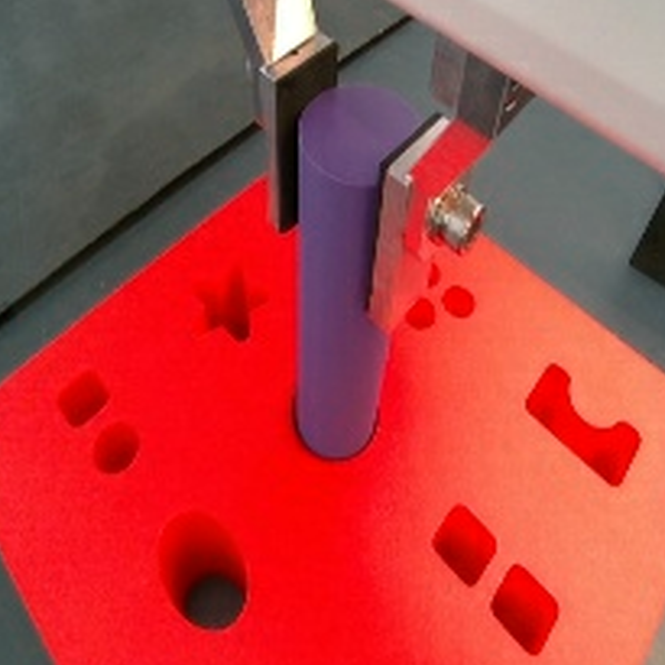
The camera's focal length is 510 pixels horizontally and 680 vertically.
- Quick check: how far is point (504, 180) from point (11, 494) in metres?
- 0.333 m or so.
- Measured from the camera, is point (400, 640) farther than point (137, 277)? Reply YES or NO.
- NO
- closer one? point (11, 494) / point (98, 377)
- Looks like point (11, 494).
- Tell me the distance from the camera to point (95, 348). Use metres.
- Roughly 0.217 m from the viewpoint.
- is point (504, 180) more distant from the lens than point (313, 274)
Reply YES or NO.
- YES
